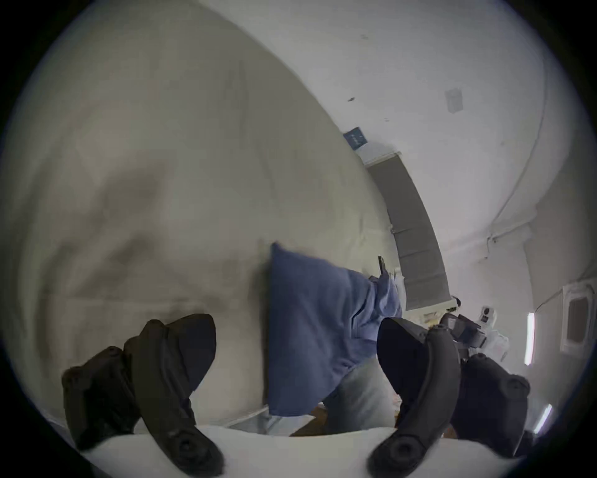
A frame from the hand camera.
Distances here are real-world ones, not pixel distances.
**what is distance between the spot at pixel (428, 154) and the spot at pixel (377, 175)**
611mm

**Find the depth of the spot at pixel (143, 219).**
77mm

**For the spot at pixel (445, 214) and the spot at pixel (428, 154), whose distance to the camera is larger?**
the spot at pixel (445, 214)

**Guess how far the spot at pixel (377, 175) is from the lens.**
1243mm

**Report the depth value at the spot at pixel (450, 232).**
2155mm

**Could you estimate how far the spot at pixel (393, 199) is from the camera?**
1117mm

**Estimate how far from the lens the spot at pixel (449, 295) is.**
736mm

**what is distance between the spot at pixel (449, 295) and the spot at pixel (393, 199)**
743mm

